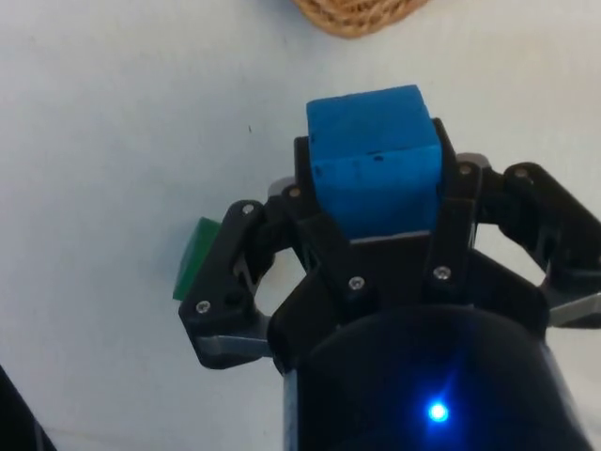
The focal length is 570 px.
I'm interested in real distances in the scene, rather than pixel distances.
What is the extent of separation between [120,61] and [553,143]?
320mm

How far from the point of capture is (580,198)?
0.463 meters

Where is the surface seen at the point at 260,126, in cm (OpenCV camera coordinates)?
(-3.1, -8.1, 42.3)

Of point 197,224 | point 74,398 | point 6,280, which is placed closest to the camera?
point 197,224

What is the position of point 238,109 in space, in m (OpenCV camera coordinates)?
(-0.046, -0.092, 0.415)

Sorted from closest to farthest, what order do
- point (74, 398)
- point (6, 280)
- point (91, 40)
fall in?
point (91, 40) → point (6, 280) → point (74, 398)

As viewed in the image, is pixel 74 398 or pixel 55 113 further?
pixel 74 398

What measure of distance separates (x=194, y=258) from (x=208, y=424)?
0.277 metres

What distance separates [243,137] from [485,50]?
0.592ft

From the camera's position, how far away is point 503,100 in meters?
0.413

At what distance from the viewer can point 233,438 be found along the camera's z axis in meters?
0.648

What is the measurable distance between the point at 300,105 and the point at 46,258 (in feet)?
0.852

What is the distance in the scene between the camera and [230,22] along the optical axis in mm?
379

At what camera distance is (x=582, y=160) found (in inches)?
17.42

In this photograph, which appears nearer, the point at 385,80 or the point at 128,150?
the point at 385,80

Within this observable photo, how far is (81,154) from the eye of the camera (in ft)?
1.432

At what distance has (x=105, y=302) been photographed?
0.525 m

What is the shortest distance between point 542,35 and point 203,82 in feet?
0.763

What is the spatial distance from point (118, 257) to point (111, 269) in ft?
0.051

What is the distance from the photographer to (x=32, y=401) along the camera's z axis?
23.98 inches

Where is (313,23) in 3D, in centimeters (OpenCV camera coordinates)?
(0.7, -13.0, 35.0)

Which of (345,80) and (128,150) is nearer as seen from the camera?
(345,80)

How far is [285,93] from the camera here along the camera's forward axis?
1.339ft
